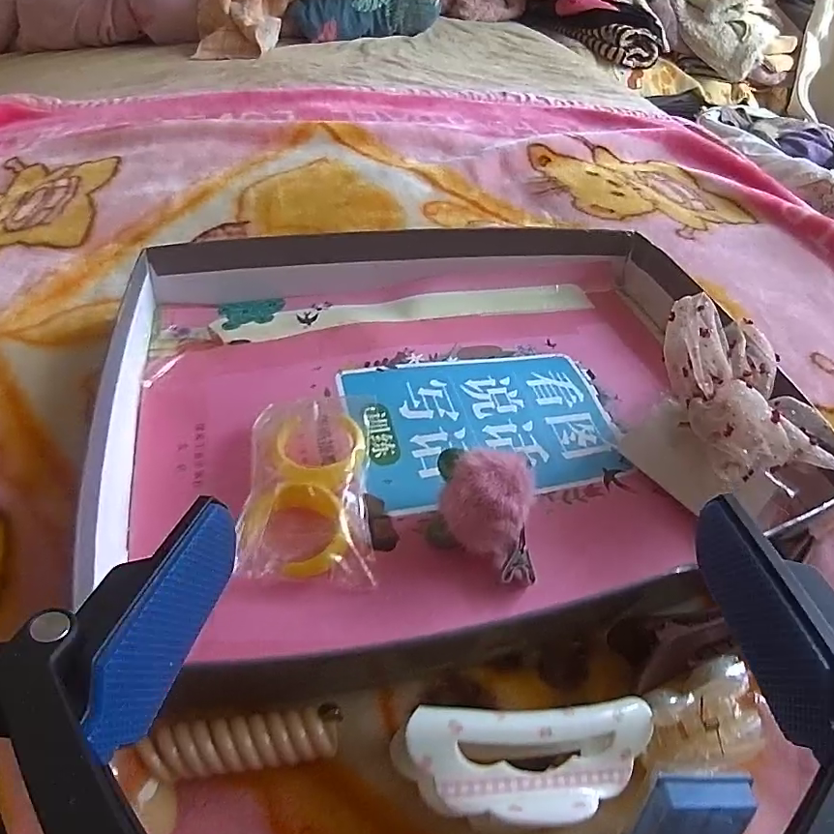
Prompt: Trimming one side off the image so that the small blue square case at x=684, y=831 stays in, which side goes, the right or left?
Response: left

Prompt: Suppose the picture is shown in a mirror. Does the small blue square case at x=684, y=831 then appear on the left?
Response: yes

